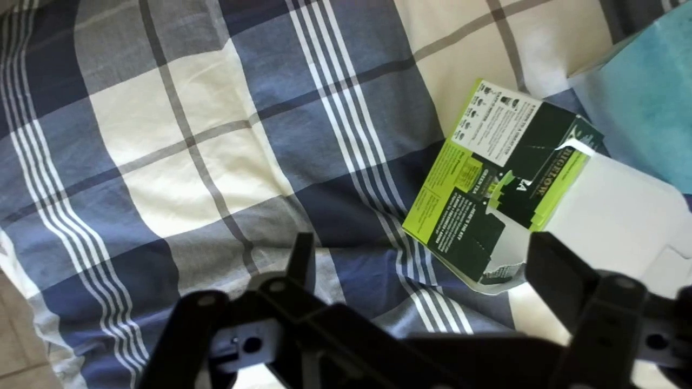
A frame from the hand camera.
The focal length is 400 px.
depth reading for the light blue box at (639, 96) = 253 mm.
